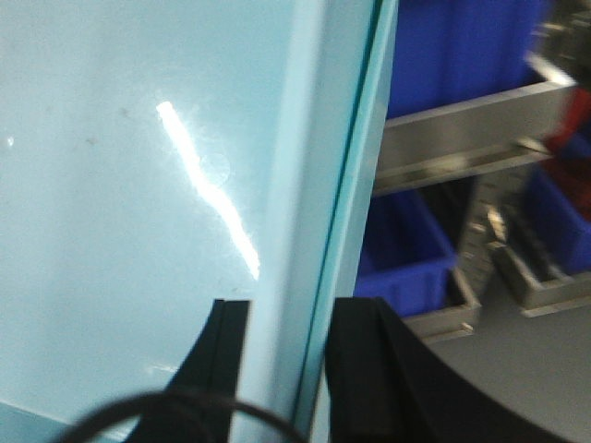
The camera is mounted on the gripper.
depth of the pale light-blue bin at (121, 204)
22.1 cm
Find the distance between the spot at pixel (229, 377) and the camera.
8.3 cm
Between the spot at pixel (258, 393) and the spot at pixel (70, 262), what's closest to the camera?
the spot at pixel (258, 393)
Depth estimate for the spot at pixel (174, 45), please.
21.1 cm
Which one is deeper in the image, the spot at pixel (235, 117) or the spot at pixel (312, 180)?
the spot at pixel (235, 117)
